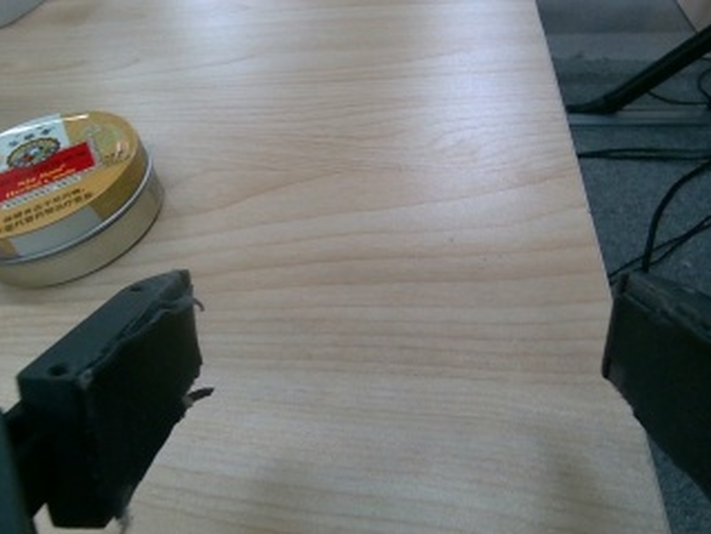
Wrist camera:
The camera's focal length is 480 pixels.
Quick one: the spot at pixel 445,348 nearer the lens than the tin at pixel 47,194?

yep

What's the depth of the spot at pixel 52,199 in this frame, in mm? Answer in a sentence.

The spot at pixel 52,199 is at a depth of 153 mm.

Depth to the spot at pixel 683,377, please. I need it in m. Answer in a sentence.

Along the camera's viewing axis, the spot at pixel 683,377 is 0.072 m out.

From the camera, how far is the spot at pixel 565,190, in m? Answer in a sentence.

The depth of the spot at pixel 565,190 is 0.166 m.

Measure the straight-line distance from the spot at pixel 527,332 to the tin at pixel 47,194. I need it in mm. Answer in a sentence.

The spot at pixel 527,332 and the tin at pixel 47,194 are 153 mm apart.

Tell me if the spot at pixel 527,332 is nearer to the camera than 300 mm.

yep

